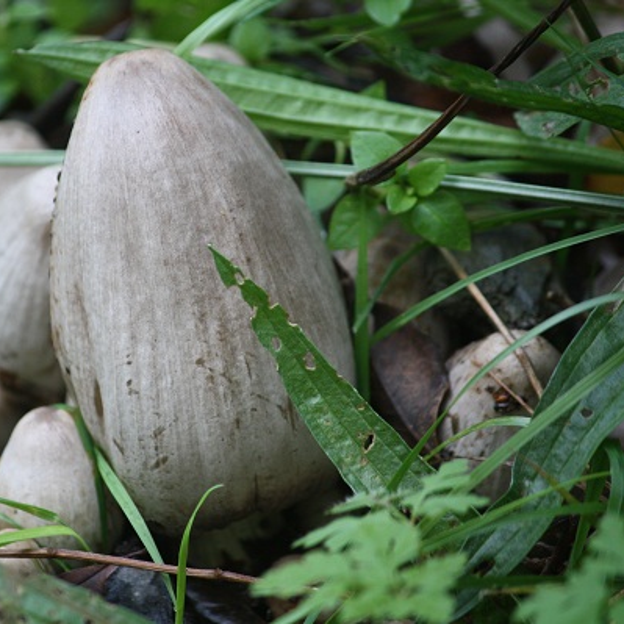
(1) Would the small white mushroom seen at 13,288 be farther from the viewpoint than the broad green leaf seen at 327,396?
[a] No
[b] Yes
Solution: b
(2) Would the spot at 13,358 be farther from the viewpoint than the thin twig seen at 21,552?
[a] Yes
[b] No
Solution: a
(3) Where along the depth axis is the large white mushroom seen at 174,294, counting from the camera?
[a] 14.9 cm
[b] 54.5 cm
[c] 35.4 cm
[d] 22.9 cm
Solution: d
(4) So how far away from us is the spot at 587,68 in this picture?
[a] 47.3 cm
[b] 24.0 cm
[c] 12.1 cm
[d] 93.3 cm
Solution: b
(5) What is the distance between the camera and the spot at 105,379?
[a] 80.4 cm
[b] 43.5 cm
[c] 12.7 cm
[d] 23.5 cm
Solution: d
